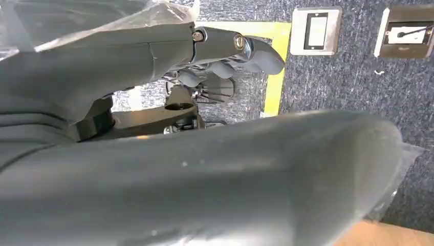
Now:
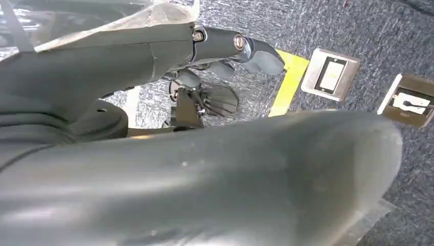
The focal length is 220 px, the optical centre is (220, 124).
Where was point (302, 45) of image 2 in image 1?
[280, 10]
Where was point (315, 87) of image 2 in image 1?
[304, 48]
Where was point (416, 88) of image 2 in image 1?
[409, 17]
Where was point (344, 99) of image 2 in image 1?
[336, 51]
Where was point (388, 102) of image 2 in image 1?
[383, 40]
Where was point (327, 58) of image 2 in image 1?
[308, 15]
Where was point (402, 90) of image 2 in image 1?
[394, 24]
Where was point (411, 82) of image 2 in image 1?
[401, 13]
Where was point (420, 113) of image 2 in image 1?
[420, 42]
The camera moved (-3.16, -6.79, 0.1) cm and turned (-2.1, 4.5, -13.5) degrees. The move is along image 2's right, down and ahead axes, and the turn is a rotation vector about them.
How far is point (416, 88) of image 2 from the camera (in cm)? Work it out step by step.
Same point in image 1: (409, 17)
Lens distortion: small
Without the rotation = (409, 17) rotated by (2.1, -4.5, 13.5) degrees = (402, 57)
Disparity in y = 57 - 88 = -31 px
Pixels from centre = 57 - 124 = -67 px
Depth = (focal length × move down - pixels from centre × move ahead) / disparity = (220 × (-6.79) - (-67) × 0.1) / (-31) = (-1493.8 - (-6.7)) / (-31) = -1487.1 / (-31) = 48.0 cm
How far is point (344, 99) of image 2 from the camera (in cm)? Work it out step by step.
Same point in image 1: (336, 51)
Lens distortion: small
Without the rotation = (336, 51) rotated by (2.1, -4.5, 13.5) degrees = (330, 72)
Disparity in y = 72 - 99 = -27 px
Pixels from centre = 72 - 124 = -52 px
Depth = (focal length × move down - pixels from centre × move ahead) / disparity = (220 × (-6.79) - (-52) × 0.1) / (-27) = (-1493.8 - (-5.2)) / (-27) = -1488.6 / (-27) = 55.1 cm
